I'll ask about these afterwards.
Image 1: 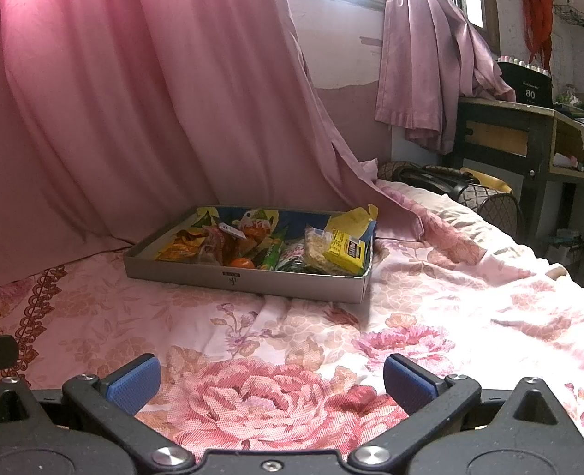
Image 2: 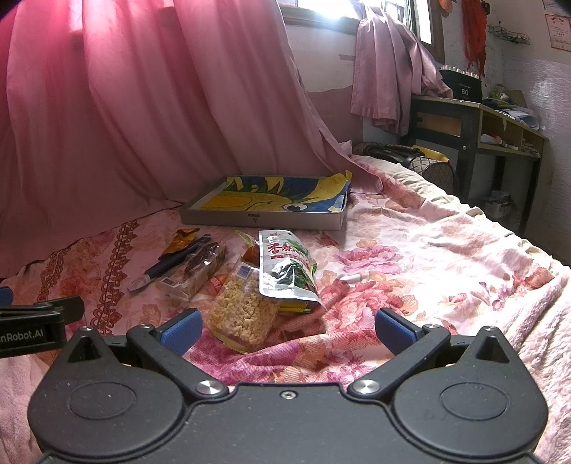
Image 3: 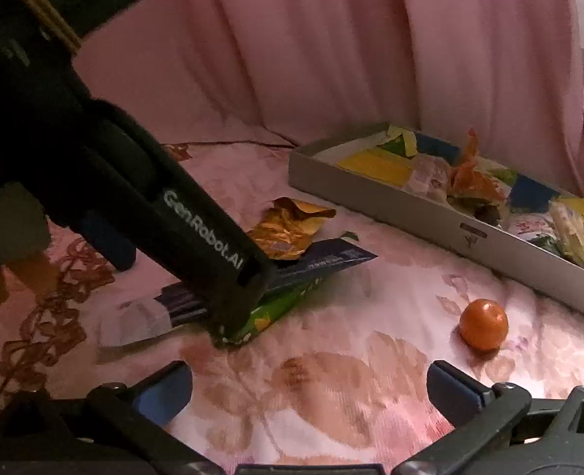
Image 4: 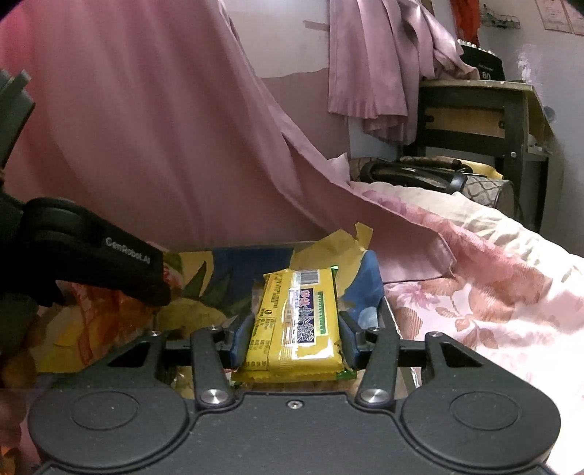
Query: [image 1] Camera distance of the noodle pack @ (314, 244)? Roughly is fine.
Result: approximately 47cm
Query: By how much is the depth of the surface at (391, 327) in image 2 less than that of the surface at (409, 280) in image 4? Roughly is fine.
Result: 14cm
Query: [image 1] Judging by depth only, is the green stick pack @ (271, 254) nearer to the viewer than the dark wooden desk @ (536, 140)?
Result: yep
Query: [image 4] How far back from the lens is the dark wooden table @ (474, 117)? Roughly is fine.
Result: approximately 49cm
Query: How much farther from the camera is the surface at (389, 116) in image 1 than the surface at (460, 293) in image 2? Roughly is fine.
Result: 53cm
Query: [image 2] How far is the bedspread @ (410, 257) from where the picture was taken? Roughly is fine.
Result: approximately 43cm
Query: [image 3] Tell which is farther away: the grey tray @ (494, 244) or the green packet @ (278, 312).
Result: the grey tray
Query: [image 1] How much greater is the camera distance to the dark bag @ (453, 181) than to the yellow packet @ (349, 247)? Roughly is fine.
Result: approximately 21cm
